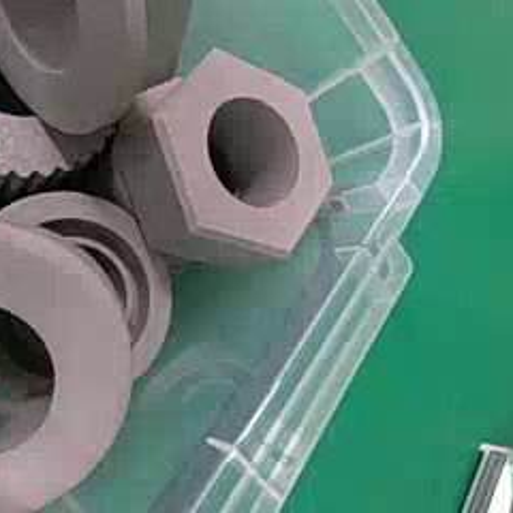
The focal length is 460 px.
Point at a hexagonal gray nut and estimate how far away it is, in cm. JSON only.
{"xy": [263, 180], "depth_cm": 24.2}
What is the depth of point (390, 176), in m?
0.209
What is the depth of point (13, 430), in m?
0.167
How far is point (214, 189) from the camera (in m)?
0.194
